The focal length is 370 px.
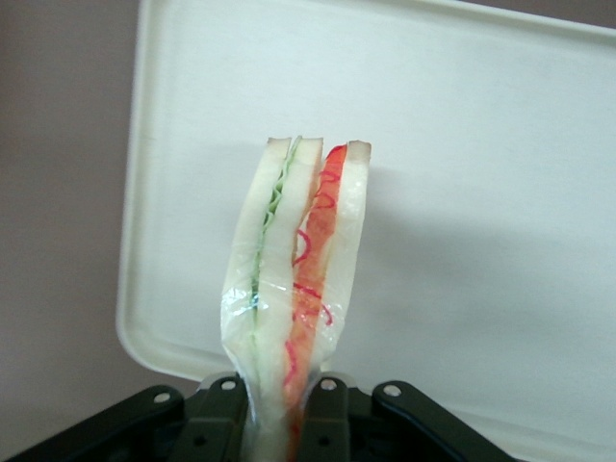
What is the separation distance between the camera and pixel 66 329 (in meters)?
0.286

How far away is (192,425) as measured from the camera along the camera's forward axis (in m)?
0.092

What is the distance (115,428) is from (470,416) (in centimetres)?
24.0

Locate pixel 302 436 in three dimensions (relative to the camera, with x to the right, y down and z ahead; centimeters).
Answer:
(-0.2, 4.8, 9.0)

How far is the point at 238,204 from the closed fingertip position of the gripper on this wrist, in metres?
0.113

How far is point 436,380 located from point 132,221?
0.772ft

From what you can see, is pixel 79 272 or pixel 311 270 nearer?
pixel 311 270

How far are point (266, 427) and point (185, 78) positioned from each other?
0.667ft

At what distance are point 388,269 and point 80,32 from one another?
24.4 centimetres

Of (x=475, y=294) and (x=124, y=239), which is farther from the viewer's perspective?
(x=124, y=239)

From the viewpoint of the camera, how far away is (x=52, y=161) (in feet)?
0.833

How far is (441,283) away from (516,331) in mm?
58

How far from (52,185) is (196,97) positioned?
0.124 meters

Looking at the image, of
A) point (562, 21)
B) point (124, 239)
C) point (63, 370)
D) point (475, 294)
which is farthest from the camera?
point (63, 370)

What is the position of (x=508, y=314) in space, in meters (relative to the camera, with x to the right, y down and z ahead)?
(0.127, 0.050, 0.237)

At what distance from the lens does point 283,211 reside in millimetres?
146

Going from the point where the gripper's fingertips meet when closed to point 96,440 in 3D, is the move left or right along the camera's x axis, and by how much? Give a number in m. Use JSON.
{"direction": "left", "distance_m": 0.041}

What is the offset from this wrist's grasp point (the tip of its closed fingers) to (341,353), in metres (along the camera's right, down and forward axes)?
(0.033, 0.030, 0.096)

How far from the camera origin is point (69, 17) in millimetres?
229

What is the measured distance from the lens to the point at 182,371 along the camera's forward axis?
10.78 inches

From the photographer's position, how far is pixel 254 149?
233mm

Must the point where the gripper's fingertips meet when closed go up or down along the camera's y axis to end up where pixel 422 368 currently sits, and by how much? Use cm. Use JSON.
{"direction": "down", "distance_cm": 3.8}

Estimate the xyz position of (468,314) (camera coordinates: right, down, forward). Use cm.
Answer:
(10.2, 5.1, 24.1)

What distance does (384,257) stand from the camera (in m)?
0.239

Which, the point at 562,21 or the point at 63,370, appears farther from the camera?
the point at 63,370

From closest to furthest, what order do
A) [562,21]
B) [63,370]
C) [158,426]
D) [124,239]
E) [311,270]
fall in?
[158,426] → [311,270] → [562,21] → [124,239] → [63,370]

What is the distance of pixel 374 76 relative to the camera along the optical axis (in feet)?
0.702
